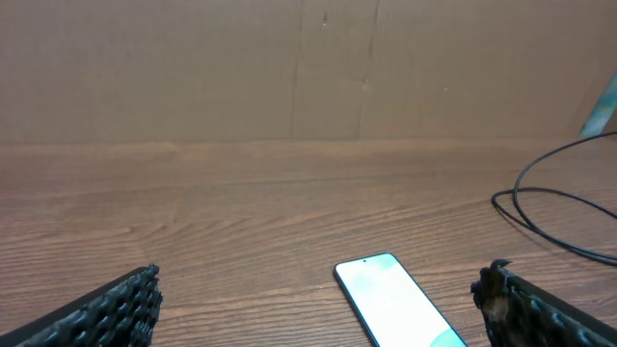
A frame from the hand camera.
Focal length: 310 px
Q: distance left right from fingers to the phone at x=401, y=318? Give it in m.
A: right 0.086 m
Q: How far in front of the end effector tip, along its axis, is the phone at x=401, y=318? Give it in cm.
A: 13.1 cm
